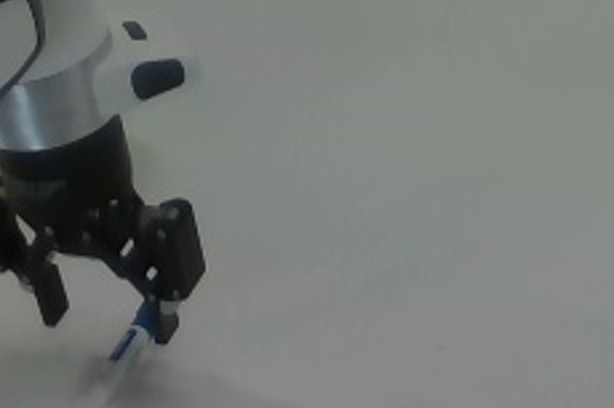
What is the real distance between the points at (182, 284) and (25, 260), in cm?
10.9
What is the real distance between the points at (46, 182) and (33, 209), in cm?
2.5
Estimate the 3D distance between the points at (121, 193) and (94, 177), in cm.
2.8
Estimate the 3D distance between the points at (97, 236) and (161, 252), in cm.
4.0
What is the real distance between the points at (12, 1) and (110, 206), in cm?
18.7
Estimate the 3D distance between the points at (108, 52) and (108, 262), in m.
0.145
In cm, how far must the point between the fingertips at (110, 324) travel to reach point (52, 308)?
3.9
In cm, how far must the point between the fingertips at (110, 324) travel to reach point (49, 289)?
4.5
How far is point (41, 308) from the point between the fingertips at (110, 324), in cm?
4.5
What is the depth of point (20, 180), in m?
0.932
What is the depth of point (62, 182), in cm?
92.8
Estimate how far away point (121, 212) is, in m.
0.962
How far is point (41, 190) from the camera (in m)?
0.931
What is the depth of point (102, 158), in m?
0.937
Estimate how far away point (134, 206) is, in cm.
97.2
